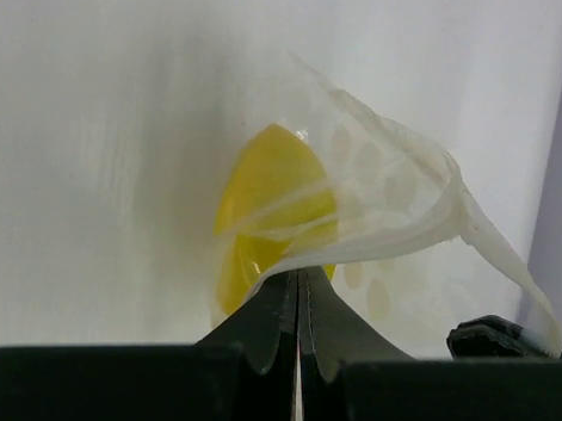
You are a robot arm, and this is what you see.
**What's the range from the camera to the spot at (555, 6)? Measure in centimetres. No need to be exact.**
54 cm.

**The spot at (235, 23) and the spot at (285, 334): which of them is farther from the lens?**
The spot at (235, 23).

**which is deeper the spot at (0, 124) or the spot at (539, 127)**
The spot at (539, 127).

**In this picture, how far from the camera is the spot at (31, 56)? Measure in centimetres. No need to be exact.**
18 cm.

